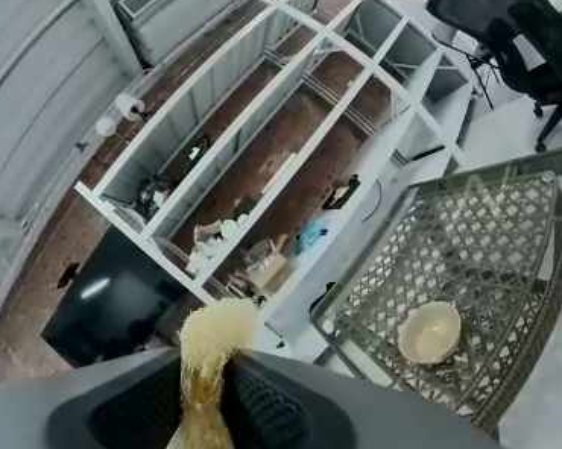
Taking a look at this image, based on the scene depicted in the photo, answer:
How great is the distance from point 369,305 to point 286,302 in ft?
4.204

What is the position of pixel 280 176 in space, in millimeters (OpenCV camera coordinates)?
(1, -267, 1306)

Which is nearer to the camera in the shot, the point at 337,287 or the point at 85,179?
the point at 337,287

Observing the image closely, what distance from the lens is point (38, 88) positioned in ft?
2.906

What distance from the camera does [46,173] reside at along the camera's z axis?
1375 mm

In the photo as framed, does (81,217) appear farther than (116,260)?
Yes

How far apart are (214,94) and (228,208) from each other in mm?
916

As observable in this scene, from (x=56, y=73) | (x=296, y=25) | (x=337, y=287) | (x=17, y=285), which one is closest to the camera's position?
(x=337, y=287)

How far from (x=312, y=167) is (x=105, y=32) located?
6.428 ft

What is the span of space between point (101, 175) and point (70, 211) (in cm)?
43.5

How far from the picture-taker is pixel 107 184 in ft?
3.363

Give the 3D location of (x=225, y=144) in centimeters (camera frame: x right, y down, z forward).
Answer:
(-29.0, -44.7, 121.8)

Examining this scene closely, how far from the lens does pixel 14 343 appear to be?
111.1cm

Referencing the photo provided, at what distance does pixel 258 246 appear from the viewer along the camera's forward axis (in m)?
1.552

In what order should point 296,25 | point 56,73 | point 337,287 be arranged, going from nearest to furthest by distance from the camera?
1. point 337,287
2. point 56,73
3. point 296,25

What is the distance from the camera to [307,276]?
6.125ft

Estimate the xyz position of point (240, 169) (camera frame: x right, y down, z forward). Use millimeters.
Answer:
(-313, -454, 1837)

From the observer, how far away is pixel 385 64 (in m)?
2.234

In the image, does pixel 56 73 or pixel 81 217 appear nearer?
pixel 56 73

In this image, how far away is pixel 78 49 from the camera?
1.003 metres

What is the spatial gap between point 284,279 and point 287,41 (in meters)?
2.230

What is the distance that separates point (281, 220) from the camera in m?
1.897

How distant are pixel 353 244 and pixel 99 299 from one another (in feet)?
6.197
